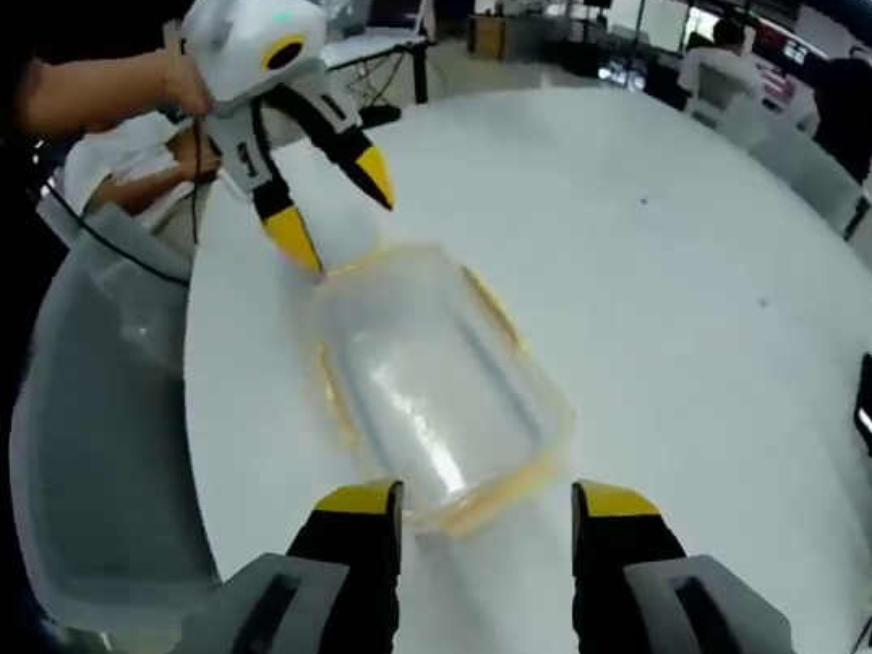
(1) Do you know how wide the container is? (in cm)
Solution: 15.9 cm.
